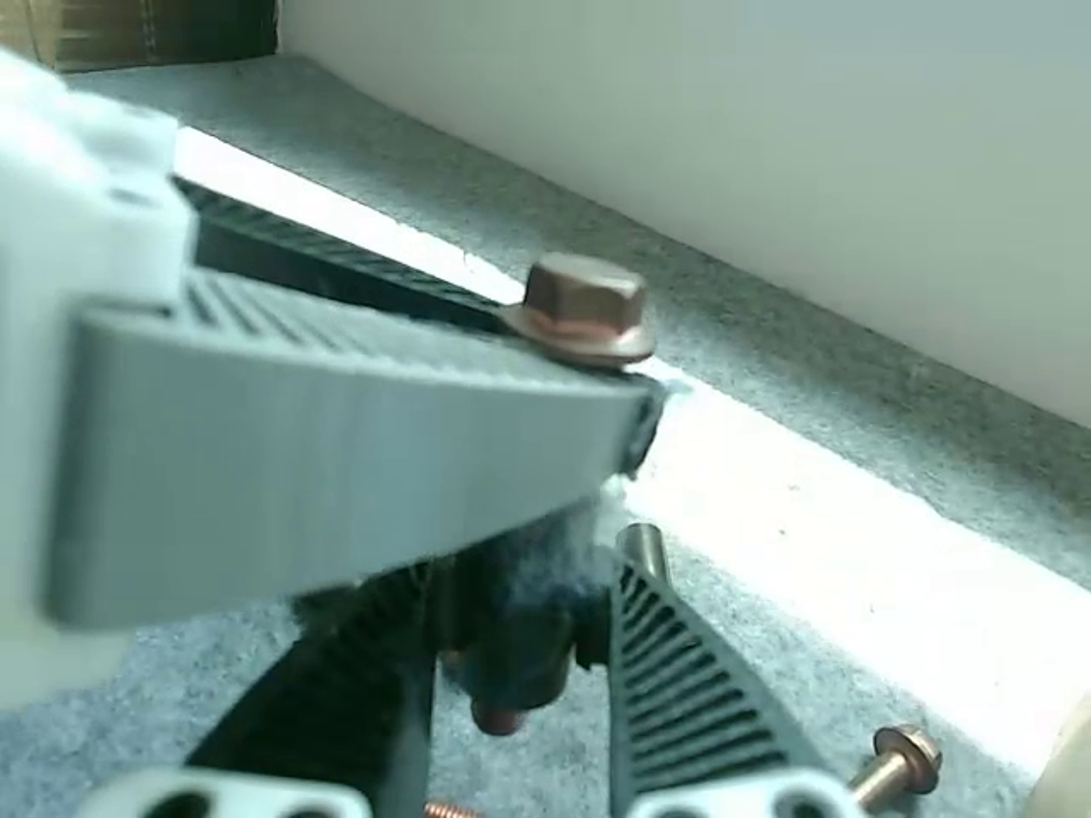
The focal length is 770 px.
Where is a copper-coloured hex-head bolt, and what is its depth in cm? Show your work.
Location: (582, 311)
Opposite edges: (523, 297), (645, 324)
Apparent span = √((645 − 523)² + (324 − 297)²) = 125 px
Actual span ≈ 1.6 cm
Depth = focal length × actual span ÷ apparent span = 770 × 1.6 ÷ 125 = 9.9 cm
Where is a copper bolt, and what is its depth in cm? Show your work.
Location: (907, 762)
Opposite edges: (856, 776), (939, 749)
Apparent span = √((939 − 856)² + (776 − 749)²) = 87 px
Actual span ≈ 2.5 cm
Depth = focal length × actual span ÷ apparent span = 770 × 2.5 ÷ 87 = 22.1 cm
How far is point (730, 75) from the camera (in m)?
0.459
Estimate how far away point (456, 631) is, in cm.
11.0
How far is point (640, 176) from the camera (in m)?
0.523
